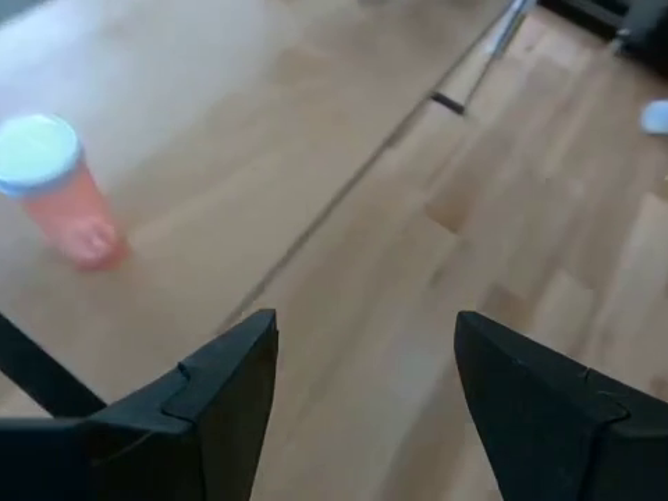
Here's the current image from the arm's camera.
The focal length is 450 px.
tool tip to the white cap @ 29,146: 11.3 cm
